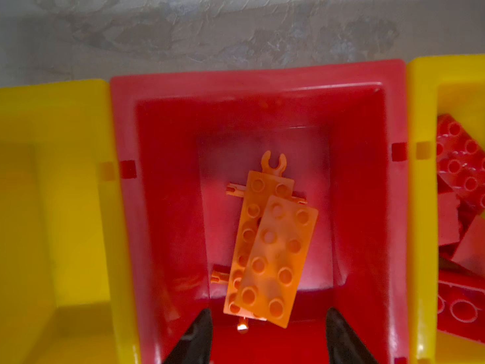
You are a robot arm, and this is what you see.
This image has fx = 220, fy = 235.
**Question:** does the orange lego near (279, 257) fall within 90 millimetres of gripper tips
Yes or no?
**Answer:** yes

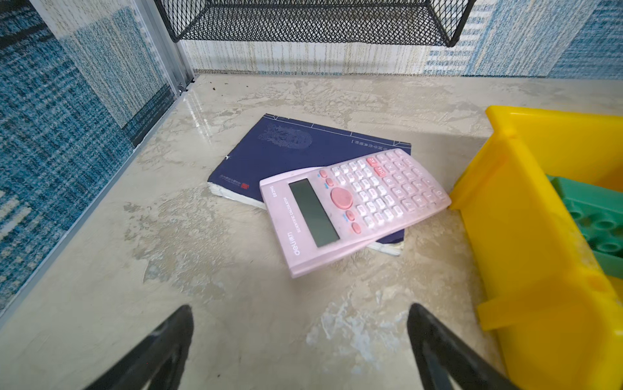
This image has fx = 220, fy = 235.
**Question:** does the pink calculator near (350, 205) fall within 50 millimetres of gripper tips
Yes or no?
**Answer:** no

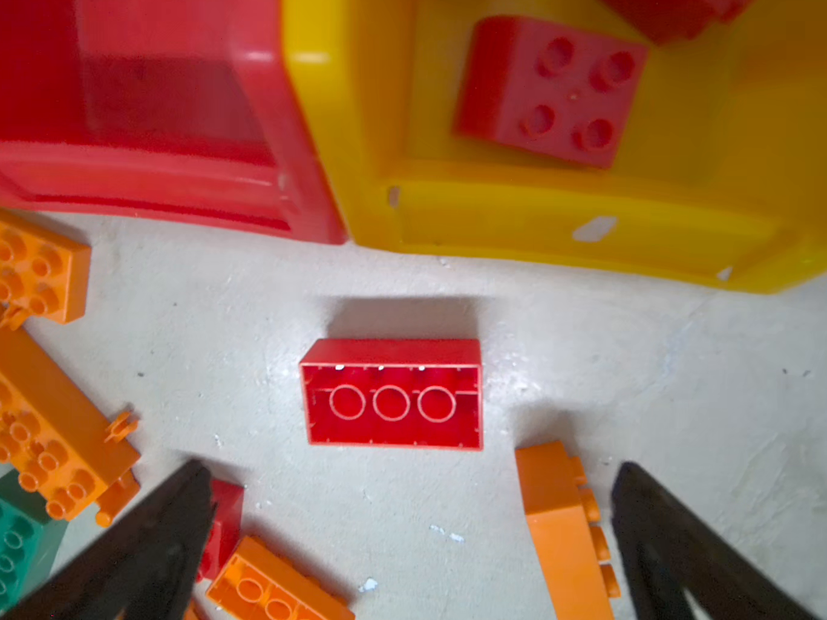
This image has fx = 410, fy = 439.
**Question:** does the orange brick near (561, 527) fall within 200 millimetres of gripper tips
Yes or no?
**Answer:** yes

